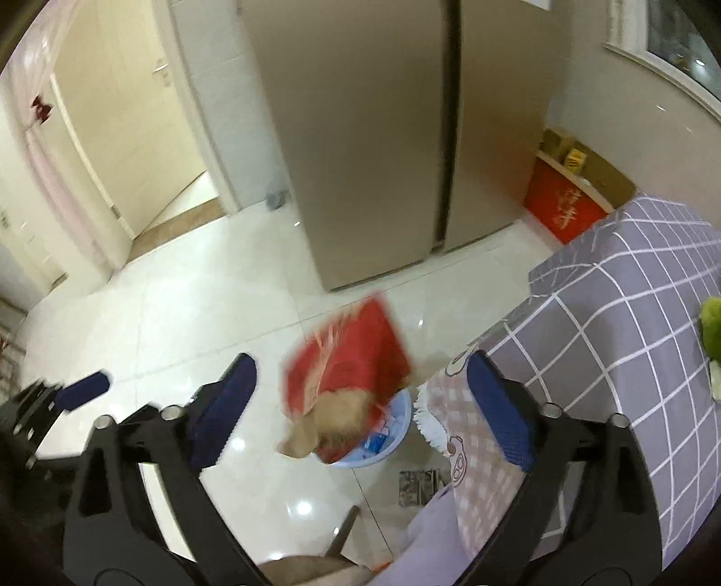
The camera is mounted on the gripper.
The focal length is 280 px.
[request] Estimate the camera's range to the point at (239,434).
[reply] 69.3 centimeters
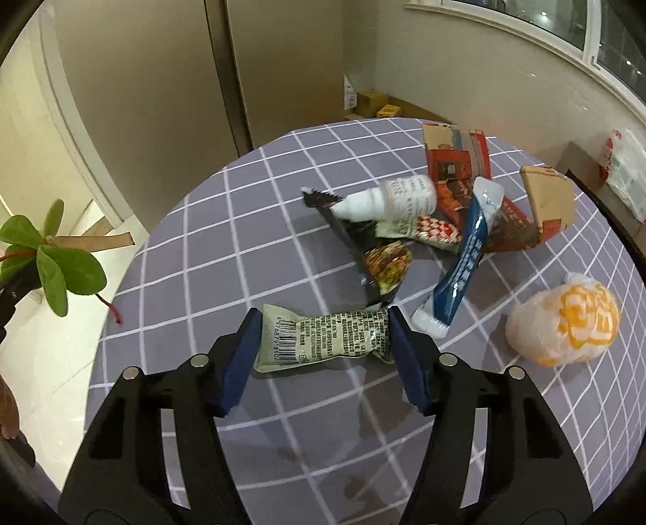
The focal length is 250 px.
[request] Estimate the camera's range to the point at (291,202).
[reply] 17.8 centimeters
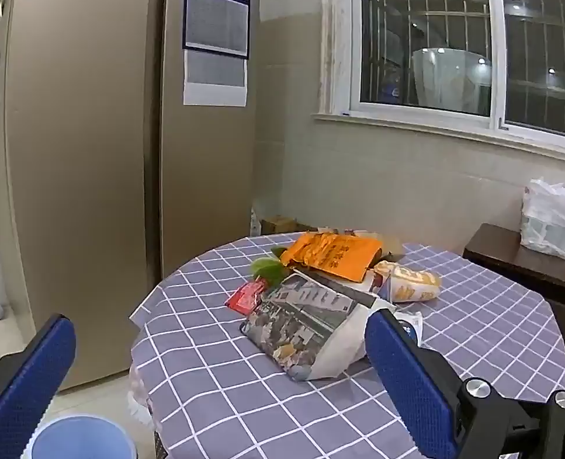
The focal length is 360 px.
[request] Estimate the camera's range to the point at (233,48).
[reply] 115.0 centimeters
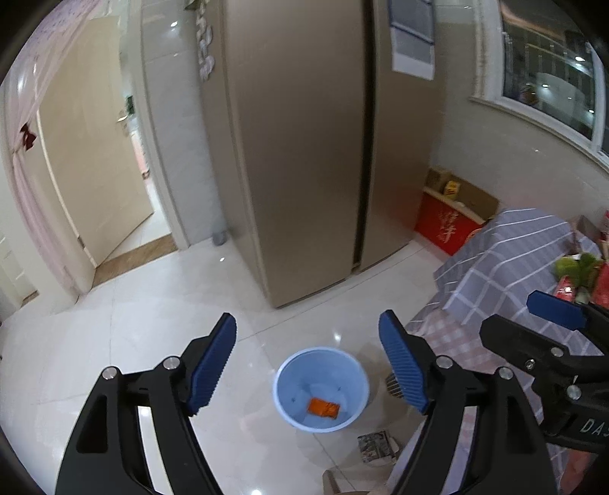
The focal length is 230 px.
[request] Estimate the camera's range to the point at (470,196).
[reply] 114.3 centimeters
